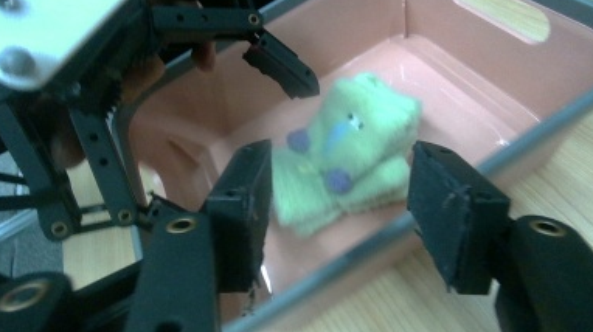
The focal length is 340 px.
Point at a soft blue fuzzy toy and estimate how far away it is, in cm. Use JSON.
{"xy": [342, 168], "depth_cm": 21.3}
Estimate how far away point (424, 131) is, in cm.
26.0
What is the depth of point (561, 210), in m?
0.207
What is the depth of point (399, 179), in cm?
20.8
